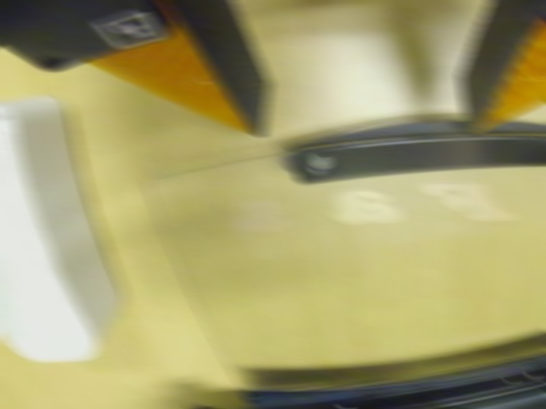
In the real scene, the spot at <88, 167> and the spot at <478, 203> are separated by 20.6 cm, point to point.
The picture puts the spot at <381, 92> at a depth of 17.0 cm.
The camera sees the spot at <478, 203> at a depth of 18.6 cm.
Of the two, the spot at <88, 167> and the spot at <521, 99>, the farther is the spot at <88, 167>.
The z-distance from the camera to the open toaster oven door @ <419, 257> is 20.1 cm.
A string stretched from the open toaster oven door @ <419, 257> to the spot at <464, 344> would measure 8.9 cm.
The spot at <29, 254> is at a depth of 16.3 cm.
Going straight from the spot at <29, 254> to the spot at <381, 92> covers 18.3 cm.
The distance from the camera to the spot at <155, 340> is 24.0 cm.
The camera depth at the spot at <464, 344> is 22.3 cm.
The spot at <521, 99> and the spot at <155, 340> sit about 25.0 cm from each other.
